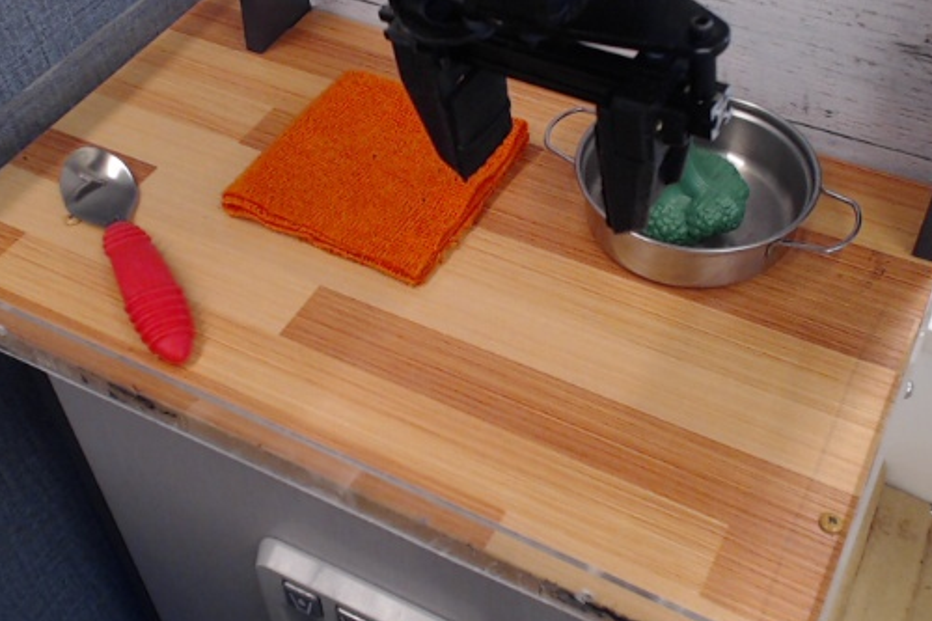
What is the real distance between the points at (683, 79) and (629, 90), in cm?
1.5
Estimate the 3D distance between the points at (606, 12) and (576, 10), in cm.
0.7
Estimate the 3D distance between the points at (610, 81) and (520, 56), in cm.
2.6
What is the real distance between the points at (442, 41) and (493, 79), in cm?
3.1
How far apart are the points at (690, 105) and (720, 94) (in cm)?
0.8
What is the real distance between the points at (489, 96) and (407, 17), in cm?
3.8
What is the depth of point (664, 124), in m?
0.273
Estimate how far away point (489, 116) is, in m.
0.331
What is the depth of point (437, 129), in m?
0.321
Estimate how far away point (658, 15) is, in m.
0.262
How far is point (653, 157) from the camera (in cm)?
27.5
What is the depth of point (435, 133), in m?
0.323
